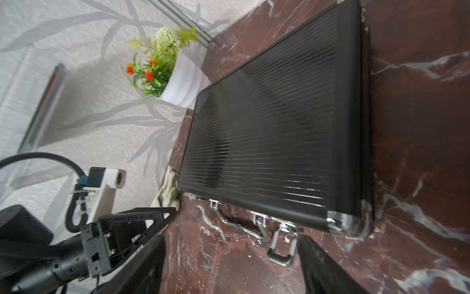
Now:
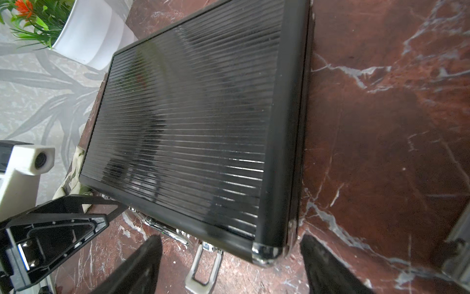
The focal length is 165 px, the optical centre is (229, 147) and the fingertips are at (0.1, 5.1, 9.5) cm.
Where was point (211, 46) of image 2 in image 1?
[273, 74]
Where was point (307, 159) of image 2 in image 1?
[377, 153]
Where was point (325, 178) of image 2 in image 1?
[402, 170]
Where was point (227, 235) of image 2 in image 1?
[302, 211]
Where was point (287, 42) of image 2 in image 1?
[343, 54]
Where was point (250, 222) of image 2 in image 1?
[323, 197]
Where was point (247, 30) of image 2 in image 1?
[305, 54]
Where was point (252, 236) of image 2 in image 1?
[326, 207]
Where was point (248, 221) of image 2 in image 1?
[320, 196]
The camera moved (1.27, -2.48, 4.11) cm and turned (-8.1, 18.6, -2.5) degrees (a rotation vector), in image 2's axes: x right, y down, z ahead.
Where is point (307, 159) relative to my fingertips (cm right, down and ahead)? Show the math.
Same point in image 1: (377, 153)
Lens distortion: small
With the camera's turn undone = (377, 153) rotated by (8.1, -18.6, 2.5) degrees = (300, 135)
Shift in y = 135 - 159 = -24 px
Pixels from centre = 135 - 147 = -12 px
Depth = (focal length * move down - pixels from centre * move ahead) / shift = (165 * (-2.48) - (-12) * 4.11) / (-24) = (-409.2 - (-49.32)) / (-24) = -359.88 / (-24) = 15.0 cm
Right of the camera = (x - centre x) * depth / focal length = (307 - 229) * 15.0 / 165 = 7.1 cm
Down from the camera = (y - centre y) * depth / focal length = (159 - 147) * 15.0 / 165 = 1.1 cm
From the fingertips = (right, down, depth) - fingertips = (7.1, 1.1, 15.0) - (0.1, 5.1, 9.5) = (7.0, -4.0, 5.5) cm
Would closing now pinch that exact spot? no
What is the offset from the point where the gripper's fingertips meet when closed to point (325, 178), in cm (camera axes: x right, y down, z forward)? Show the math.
Same point in image 1: (402, 170)
Lens distortion: small
With the camera's turn undone = (402, 170) rotated by (8.1, -18.6, 2.5) degrees = (314, 149)
Shift in y = 149 - 178 = -29 px
Pixels from centre = 149 - 147 = 2 px
Depth = (focal length * move down - pixels from centre * move ahead) / shift = (165 * (-2.48) - 2 * 4.11) / (-29) = (-409.2 - 8.22) / (-29) = -417.42 / (-29) = 14.4 cm
Right of the camera: about 8.4 cm
Down from the camera: about 2.5 cm
From the fingertips = (right, down, depth) - fingertips = (8.4, 2.5, 14.4) - (0.1, 5.1, 9.5) = (8.3, -2.6, 4.9) cm
Would closing now pinch that exact spot? no
